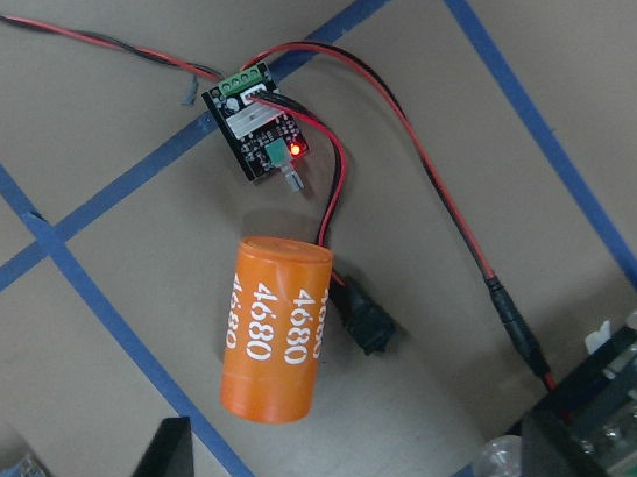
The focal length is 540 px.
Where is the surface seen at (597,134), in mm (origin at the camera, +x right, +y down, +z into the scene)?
(148, -55, 288)

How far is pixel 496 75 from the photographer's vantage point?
0.922ft

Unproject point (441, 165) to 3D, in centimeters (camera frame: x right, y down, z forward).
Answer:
(6.5, -3.8, 28.5)

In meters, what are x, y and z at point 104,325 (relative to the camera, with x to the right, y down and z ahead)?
(-0.114, 0.046, 0.286)

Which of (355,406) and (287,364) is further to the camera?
(355,406)

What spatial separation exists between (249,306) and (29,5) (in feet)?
0.606

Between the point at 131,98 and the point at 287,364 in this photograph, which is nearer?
the point at 287,364

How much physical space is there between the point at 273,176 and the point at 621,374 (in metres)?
0.190

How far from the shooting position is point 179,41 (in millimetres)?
269

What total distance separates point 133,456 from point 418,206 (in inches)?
8.16

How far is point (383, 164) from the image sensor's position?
0.283m

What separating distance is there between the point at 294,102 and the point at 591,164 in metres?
0.162

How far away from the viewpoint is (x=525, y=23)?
0.279 m

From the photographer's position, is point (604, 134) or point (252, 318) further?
point (604, 134)

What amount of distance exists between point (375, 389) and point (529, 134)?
160 millimetres

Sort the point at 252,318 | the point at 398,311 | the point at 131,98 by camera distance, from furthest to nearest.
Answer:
the point at 398,311 → the point at 131,98 → the point at 252,318

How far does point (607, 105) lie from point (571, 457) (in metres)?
0.226

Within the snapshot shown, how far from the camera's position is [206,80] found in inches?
10.73

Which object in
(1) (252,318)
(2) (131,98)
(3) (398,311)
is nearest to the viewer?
(1) (252,318)

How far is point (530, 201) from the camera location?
0.951 ft

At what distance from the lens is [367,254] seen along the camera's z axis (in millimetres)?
289

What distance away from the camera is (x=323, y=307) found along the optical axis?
259 mm

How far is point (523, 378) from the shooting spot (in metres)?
0.300
